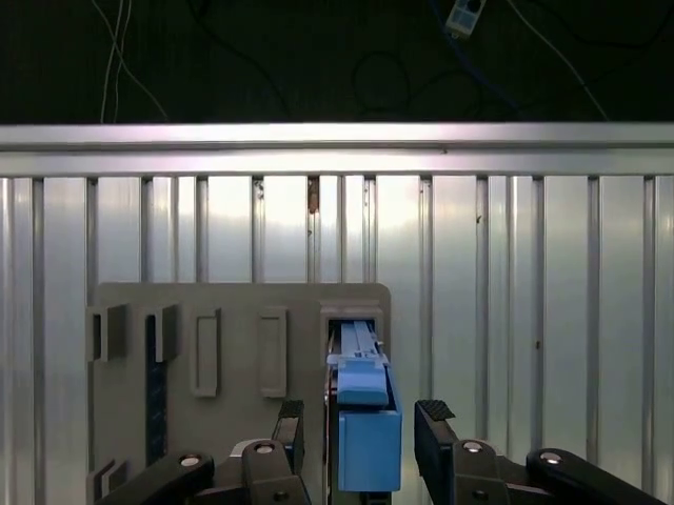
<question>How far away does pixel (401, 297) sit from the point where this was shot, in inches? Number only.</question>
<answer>11.6</answer>
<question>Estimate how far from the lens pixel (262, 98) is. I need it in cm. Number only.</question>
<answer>110.9</answer>
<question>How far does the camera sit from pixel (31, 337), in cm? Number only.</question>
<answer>29.8</answer>
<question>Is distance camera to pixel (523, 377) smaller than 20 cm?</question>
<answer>No</answer>
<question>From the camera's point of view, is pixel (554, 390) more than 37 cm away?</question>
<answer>No</answer>
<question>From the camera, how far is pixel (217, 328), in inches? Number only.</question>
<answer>11.1</answer>
